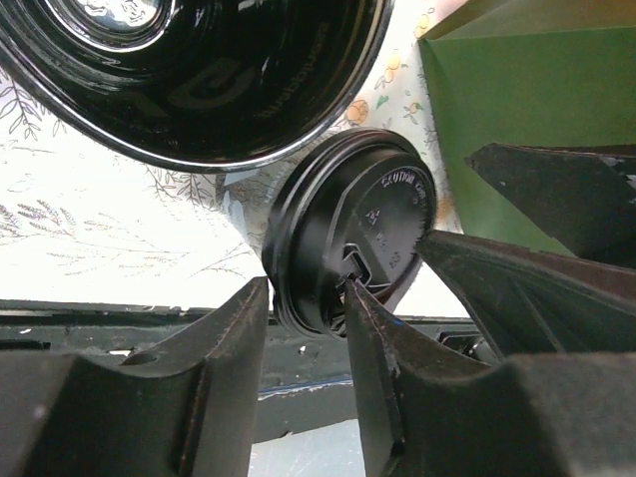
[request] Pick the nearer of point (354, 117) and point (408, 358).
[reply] Point (408, 358)
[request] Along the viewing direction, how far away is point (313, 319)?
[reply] 14.7 cm
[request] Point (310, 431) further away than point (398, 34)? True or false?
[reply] True
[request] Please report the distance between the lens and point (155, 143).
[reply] 8.2 cm
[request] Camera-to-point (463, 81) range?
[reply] 26.8 cm
